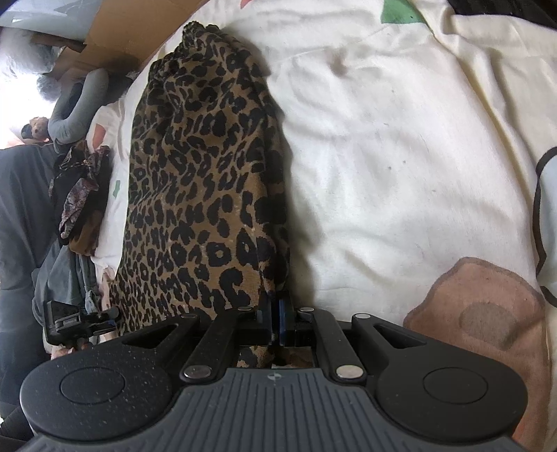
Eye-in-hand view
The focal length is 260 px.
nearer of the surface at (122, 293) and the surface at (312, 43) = the surface at (312, 43)
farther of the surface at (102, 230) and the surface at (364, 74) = the surface at (102, 230)
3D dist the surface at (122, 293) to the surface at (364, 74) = 0.418 m
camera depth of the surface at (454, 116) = 0.090 m
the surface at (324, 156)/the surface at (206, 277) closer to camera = the surface at (324, 156)
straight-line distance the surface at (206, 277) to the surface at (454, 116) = 0.202 m
